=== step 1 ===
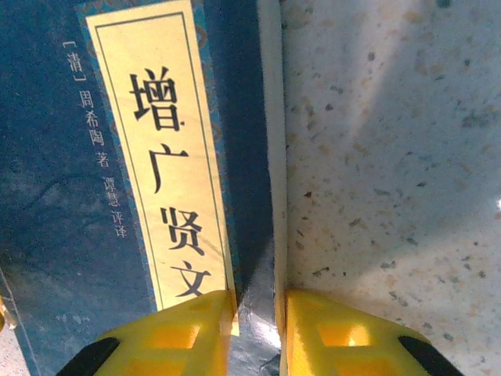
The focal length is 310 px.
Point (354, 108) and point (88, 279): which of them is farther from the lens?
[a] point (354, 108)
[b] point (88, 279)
[b] point (88, 279)
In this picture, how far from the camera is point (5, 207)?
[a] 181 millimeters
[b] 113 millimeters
[b] 113 millimeters
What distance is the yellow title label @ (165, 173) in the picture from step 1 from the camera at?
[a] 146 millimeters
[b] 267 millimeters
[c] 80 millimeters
[c] 80 millimeters
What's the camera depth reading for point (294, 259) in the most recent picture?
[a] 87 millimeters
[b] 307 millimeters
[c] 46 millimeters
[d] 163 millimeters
[a] 87 millimeters
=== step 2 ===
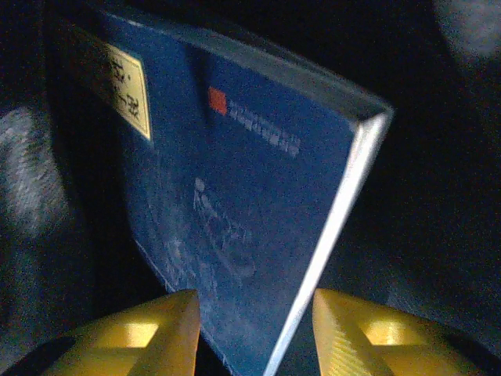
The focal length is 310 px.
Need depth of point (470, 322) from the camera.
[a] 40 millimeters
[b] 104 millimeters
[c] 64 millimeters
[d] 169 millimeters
[b] 104 millimeters
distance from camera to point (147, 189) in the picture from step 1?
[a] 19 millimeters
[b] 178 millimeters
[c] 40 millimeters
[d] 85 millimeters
[d] 85 millimeters
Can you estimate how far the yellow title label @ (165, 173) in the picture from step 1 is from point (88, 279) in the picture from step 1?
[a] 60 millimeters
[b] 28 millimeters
[a] 60 millimeters
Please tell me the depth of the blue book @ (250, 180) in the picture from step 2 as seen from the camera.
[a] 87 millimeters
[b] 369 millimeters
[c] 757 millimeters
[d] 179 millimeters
[a] 87 millimeters
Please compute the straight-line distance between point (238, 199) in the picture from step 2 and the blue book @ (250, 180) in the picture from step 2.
10 millimeters
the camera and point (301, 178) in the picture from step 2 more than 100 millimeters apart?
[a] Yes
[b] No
[b] No
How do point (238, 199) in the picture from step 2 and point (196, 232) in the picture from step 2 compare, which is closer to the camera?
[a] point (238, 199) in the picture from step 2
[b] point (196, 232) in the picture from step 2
[a] point (238, 199) in the picture from step 2
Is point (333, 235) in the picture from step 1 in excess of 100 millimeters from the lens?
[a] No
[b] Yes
[a] No
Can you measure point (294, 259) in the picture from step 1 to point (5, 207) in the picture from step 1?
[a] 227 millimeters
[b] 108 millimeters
[b] 108 millimeters
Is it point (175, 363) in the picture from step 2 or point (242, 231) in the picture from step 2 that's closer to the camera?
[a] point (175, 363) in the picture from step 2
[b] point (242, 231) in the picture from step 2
[a] point (175, 363) in the picture from step 2
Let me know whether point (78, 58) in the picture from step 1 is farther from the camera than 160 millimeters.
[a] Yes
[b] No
[b] No
